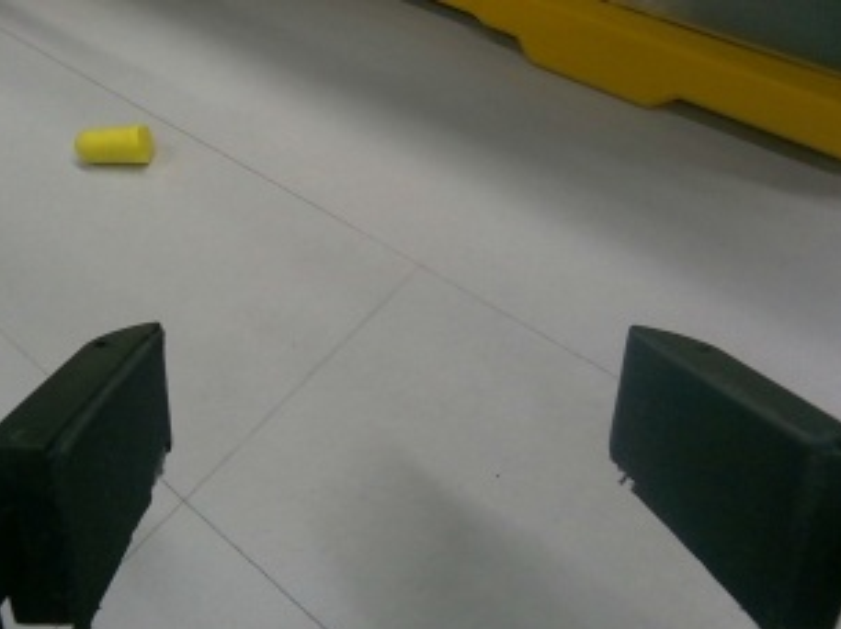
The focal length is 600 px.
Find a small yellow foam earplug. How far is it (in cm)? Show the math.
Position in the image: (114, 144)
Endpoints: (75, 144), (153, 144)
Apparent size = 153 - 75 = 78 px
Real size ~ 2.6 cm
Distance = focal length * real size / apparent size = 600 * 2.6 / 78 = 20.0 cm
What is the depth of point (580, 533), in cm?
13.2
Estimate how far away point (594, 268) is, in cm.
17.8
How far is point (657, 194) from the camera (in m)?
0.20
